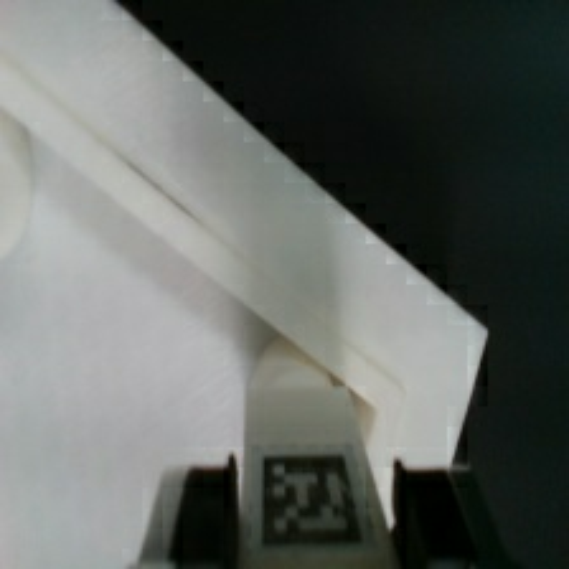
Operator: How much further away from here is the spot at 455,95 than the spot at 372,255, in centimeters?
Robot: 2.5 cm
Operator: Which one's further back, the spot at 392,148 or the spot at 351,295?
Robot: The spot at 392,148
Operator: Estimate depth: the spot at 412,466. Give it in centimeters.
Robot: 12.9 cm
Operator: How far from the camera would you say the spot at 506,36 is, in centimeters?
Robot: 14.4 cm
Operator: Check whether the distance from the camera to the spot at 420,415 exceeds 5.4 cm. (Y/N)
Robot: Y
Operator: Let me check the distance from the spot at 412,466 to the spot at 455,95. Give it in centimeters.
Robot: 7.5 cm
